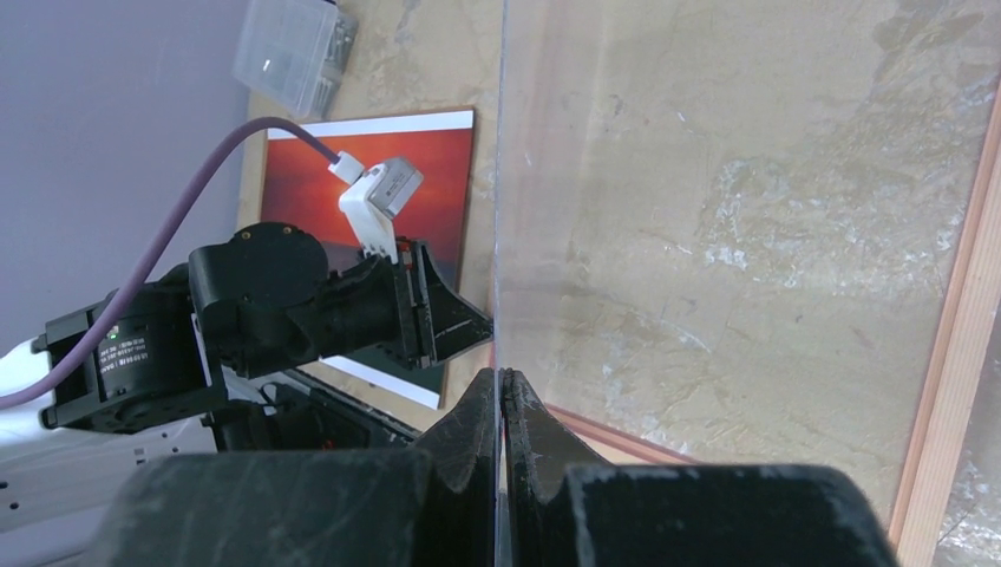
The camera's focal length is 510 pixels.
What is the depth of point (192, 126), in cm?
73.7
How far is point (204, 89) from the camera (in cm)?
73.8
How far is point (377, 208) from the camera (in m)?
0.355
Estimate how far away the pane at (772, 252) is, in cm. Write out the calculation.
Physical span ≈ 32.4 cm
Edges: (499, 240), (951, 260)
Span in the image = √((951 − 499)² + (260 − 240)²) = 452 px
Distance = focal length × physical span / span in the image = 510 × 32.4 / 452 = 36.6 cm
